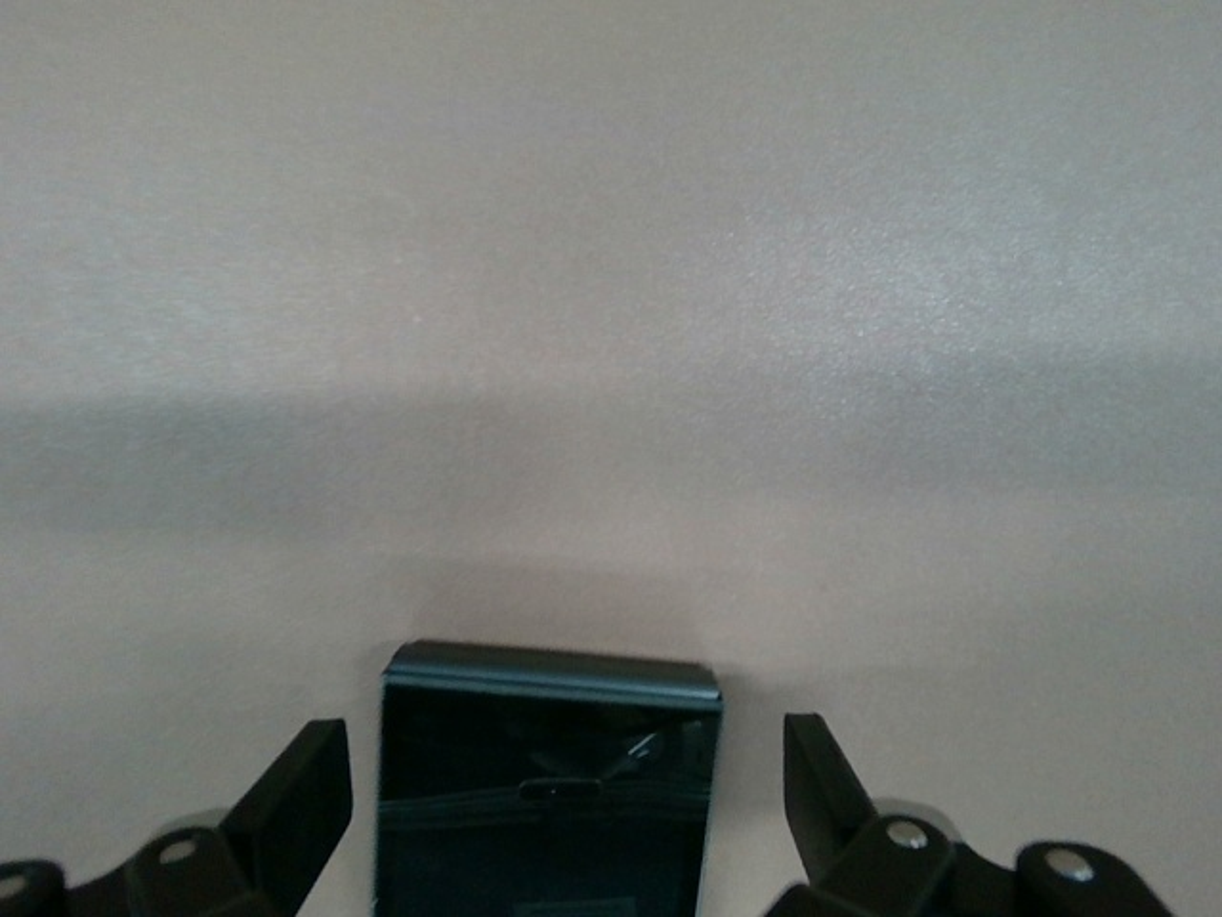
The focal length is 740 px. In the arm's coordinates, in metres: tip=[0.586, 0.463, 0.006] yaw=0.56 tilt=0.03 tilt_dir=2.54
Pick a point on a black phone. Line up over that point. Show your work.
Black phone: at (548, 784)
Going straight down, the gripper lands at: (566, 730)
Offset right in the picture: about -0.004 m
Offset up in the picture: about -0.010 m
Picture right, in the arm's axes = (cos(yaw), sin(yaw)) = (cos(0.56), sin(0.56)) = (0.847, 0.531)
Picture up, in the arm's axes = (-sin(yaw), cos(yaw)) = (-0.531, 0.847)
Move = offset right * picture right + offset up * picture up = -0.004 * (0.847, 0.531) + (-0.010) * (-0.531, 0.847) = (0.002, -0.011) m
Goal = tip + move = (0.586, 0.463) + (0.002, -0.011) = (0.588, 0.452) m
Length of the move = sqrt(0.002^2 + (-0.011)^2) = 0.011 m
Lined up to begin with (within 0.02 m)? 0.011 < 0.02, so yes
